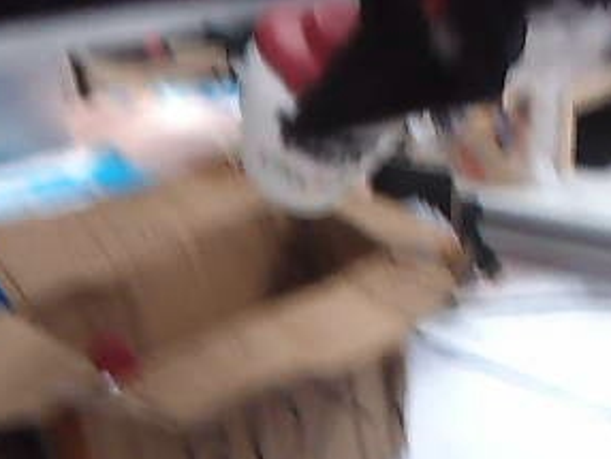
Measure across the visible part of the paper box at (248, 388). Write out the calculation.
Physical span ≈ 23.7 cm
Edges: (10, 311), (404, 438)
Span in pixels = √((404 − 10)² + (438 − 311)²) = 414 px
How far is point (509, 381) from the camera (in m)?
0.69
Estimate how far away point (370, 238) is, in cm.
54.9
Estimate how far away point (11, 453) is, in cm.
52.5
